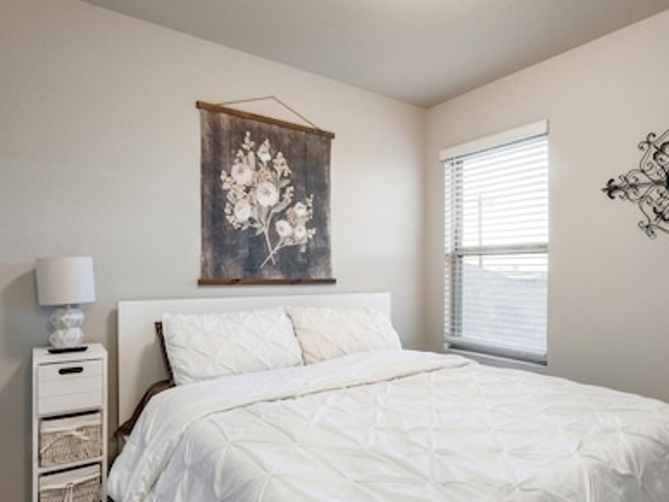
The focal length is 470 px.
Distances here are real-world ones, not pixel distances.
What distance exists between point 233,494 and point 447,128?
3092 millimetres

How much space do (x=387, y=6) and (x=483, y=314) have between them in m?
2.12

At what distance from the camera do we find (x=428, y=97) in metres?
3.65

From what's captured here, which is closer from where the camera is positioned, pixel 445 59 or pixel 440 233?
pixel 445 59

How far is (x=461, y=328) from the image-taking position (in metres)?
3.54

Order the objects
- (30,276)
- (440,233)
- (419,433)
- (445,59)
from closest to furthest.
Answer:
(419,433) → (30,276) → (445,59) → (440,233)

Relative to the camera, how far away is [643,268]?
2.31 metres

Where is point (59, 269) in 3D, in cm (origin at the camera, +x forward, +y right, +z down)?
(230, -117, 9)

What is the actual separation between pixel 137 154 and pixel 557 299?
256 centimetres

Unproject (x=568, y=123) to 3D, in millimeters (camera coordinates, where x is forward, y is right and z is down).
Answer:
(2717, 1444, -788)

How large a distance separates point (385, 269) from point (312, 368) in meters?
1.38

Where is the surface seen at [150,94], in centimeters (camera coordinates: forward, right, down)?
(282, -97, -85)

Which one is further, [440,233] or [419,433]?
[440,233]

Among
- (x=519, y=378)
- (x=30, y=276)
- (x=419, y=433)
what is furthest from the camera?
(x=30, y=276)

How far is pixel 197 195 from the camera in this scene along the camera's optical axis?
2919 mm

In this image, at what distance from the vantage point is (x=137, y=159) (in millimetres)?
2772

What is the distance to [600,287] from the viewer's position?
8.23 feet

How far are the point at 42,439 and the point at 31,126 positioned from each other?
1.44 m

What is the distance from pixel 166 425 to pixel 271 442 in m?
0.58

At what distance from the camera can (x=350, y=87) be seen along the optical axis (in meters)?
3.51

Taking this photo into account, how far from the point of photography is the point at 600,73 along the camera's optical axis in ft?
8.32

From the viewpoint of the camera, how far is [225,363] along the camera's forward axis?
244 cm
